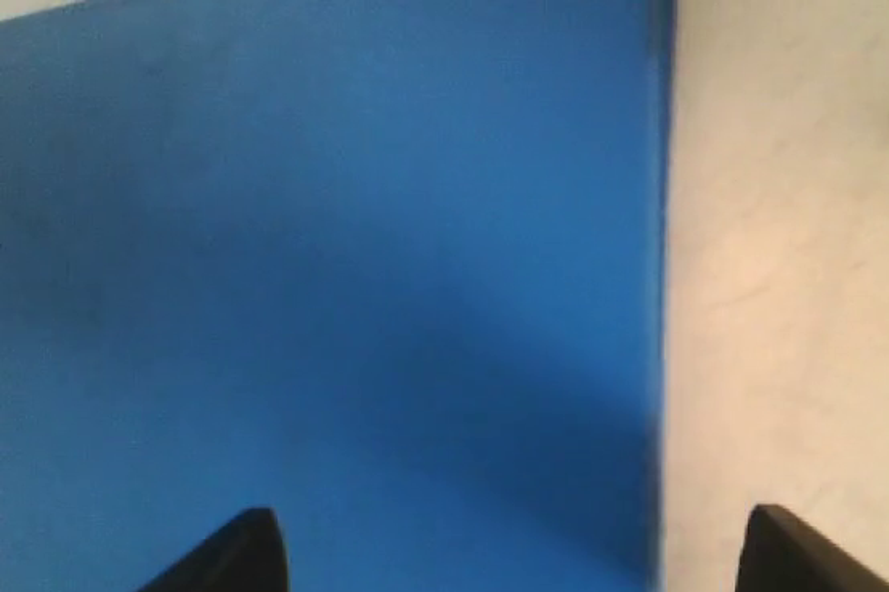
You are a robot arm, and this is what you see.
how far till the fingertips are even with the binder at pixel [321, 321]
~6.6 centimeters
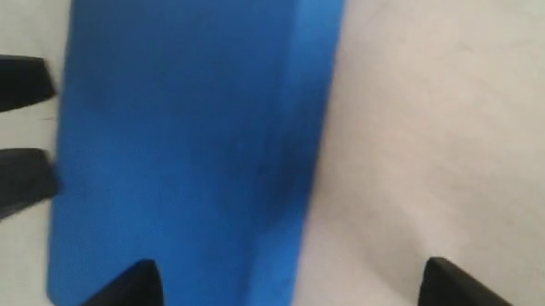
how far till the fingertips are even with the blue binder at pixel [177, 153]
~6.6 centimeters
